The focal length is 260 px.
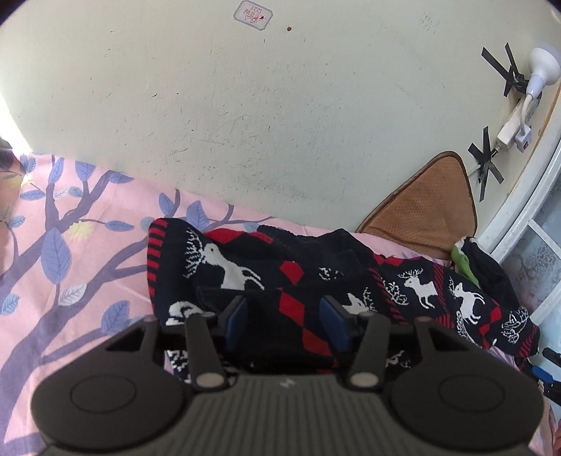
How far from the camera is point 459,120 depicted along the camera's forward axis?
32.6 centimetres

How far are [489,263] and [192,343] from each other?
0.530 meters

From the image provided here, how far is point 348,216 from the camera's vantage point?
0.387m

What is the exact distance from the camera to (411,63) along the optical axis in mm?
246

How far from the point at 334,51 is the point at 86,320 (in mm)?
320

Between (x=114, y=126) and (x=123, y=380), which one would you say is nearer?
(x=123, y=380)

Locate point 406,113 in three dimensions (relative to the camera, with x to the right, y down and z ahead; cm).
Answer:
(16.1, -17.2, 29.6)

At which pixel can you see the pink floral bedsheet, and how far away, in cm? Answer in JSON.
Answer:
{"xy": [70, 246], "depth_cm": 14.7}

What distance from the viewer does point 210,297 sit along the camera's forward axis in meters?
0.156

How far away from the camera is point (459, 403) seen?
0.147ft

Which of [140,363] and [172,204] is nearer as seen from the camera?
[140,363]

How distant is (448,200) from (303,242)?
32.3 cm

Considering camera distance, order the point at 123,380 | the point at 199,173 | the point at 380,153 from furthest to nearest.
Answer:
the point at 380,153, the point at 199,173, the point at 123,380

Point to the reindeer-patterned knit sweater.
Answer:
(316, 284)

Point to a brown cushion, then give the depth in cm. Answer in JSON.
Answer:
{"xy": [421, 210], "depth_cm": 40.9}

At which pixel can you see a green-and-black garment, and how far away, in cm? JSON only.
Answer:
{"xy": [473, 260], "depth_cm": 40.0}

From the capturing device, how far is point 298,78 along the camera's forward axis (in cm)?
23.5

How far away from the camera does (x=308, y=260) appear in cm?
25.9

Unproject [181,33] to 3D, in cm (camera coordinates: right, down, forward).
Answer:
(-9.8, -19.2, 16.8)

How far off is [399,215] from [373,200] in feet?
0.200

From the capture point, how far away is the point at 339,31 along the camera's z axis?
0.207 m
